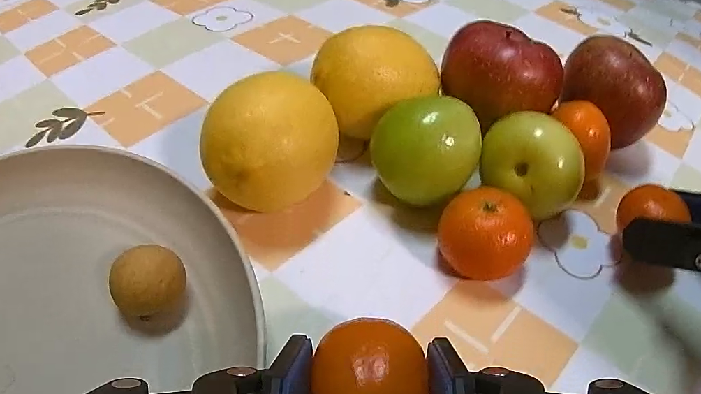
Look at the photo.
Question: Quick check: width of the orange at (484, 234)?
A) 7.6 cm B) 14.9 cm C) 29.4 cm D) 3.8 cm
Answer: D

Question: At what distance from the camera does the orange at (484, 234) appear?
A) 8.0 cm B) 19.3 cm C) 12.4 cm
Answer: B

